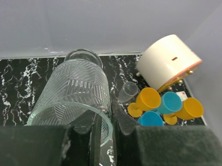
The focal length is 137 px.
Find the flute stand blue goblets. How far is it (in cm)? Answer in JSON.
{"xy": [169, 102], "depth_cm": 56.5}
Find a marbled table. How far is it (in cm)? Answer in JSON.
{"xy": [14, 86], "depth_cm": 59.7}
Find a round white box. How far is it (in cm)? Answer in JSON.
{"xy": [168, 60], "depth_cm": 54.0}
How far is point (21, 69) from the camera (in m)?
0.64
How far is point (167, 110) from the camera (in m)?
0.52
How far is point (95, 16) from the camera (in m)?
0.59
